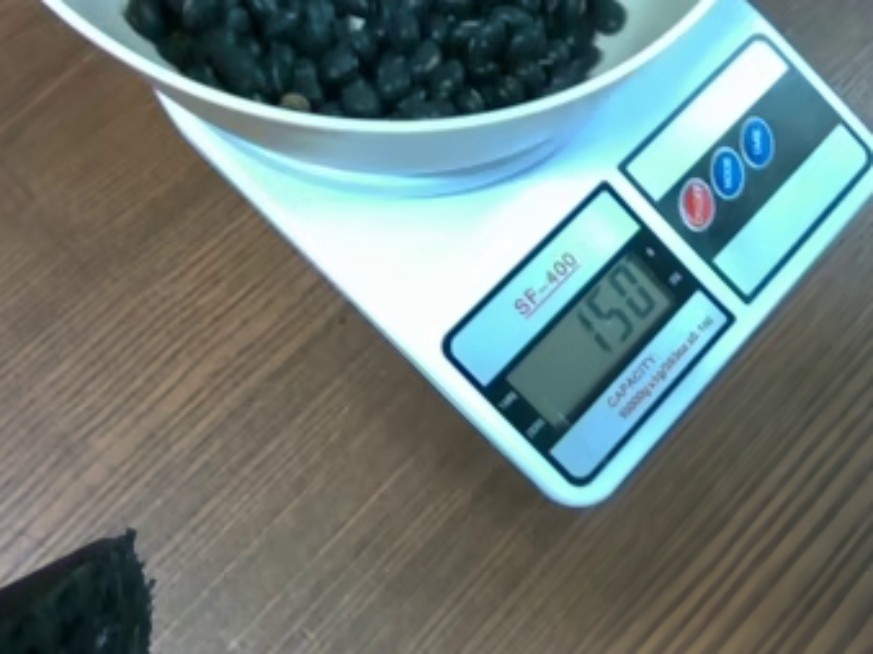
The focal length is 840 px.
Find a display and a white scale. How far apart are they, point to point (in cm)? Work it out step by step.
Display: at (619, 310), depth ≈ 23.7 cm
White scale: at (567, 289), depth ≈ 23.4 cm
Gap in the image plane ≈ 1.6 cm
Depth gap = 23.7 - 23.4 = 0.3 cm
Distance = sqrt(gap in the image plane^2 + depth gap^2) = sqrt(1.6^2 + 0.3^2) = 1.6 cm
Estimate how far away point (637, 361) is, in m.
0.236
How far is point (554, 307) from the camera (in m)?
0.233
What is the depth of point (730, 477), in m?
0.252
